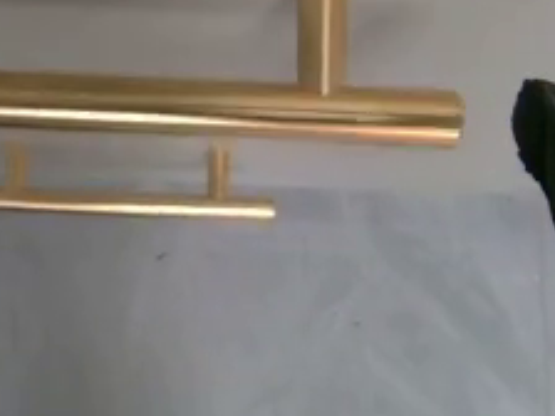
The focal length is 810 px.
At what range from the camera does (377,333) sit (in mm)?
566

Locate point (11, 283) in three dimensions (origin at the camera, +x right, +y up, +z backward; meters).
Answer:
(-0.179, -0.051, -0.532)

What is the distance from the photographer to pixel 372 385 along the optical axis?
562 mm

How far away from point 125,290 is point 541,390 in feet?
0.93

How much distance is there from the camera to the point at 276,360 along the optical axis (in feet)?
1.82

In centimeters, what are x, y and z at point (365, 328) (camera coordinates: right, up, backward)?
(5.5, -7.8, -56.5)

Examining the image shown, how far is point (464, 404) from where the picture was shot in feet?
1.87

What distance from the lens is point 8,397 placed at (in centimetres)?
52.6

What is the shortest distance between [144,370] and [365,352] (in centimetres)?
14.6

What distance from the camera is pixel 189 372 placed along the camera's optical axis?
0.55m

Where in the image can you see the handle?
(85, 102)

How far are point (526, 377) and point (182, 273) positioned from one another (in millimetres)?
237

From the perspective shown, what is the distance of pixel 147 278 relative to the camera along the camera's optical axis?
1.790ft

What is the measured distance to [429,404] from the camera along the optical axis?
56.7 cm
